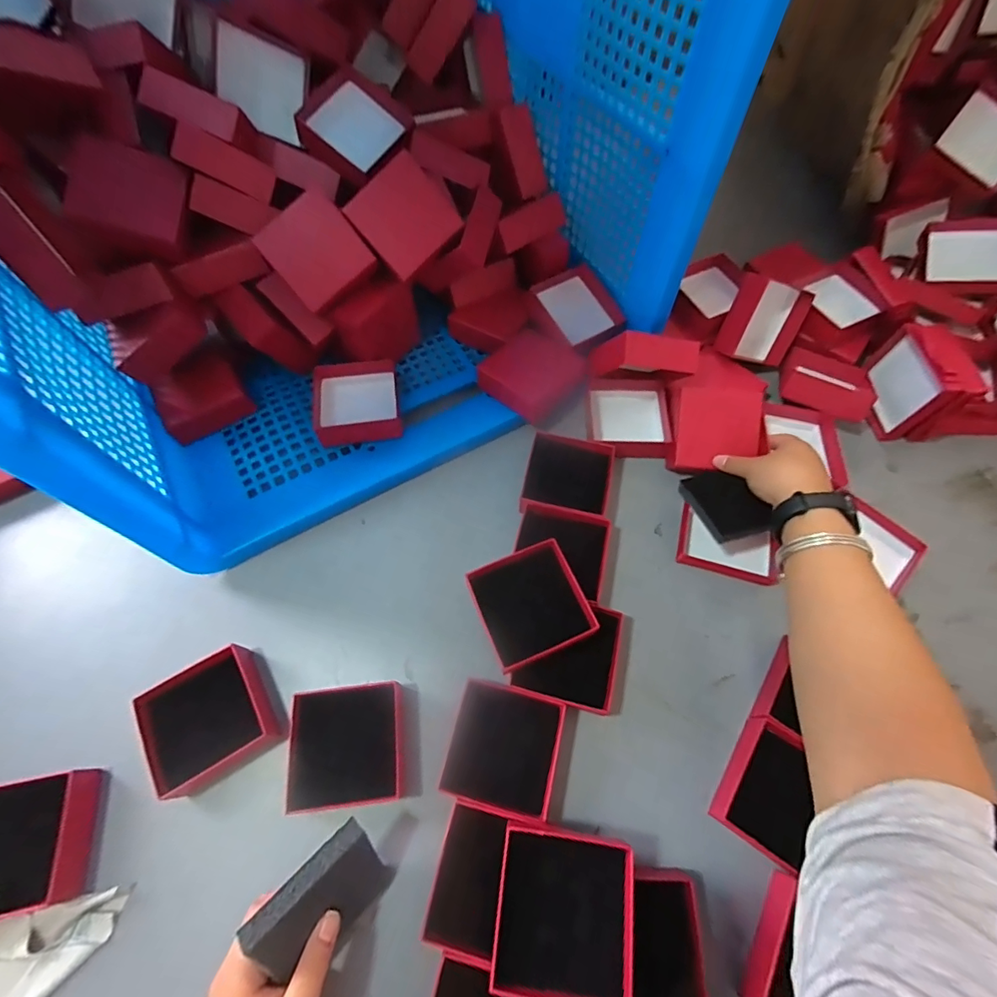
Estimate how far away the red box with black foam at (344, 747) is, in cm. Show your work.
Endpoints: (346, 686), (346, 807)
Real span ≈ 10.4 cm
Span in pixels = 807 - 686 = 121 px
Focal length ≈ 480 px
Distance = focal length * real span / span in pixels = 480 * 10.4 / 121 = 41.3 cm
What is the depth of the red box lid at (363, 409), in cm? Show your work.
Endpoints: (312, 404), (398, 404)
Real span ≈ 9.6 cm
Span in pixels = 398 - 312 = 86 px
Distance = focal length * real span / span in pixels = 480 * 9.6 / 86 = 53.6 cm
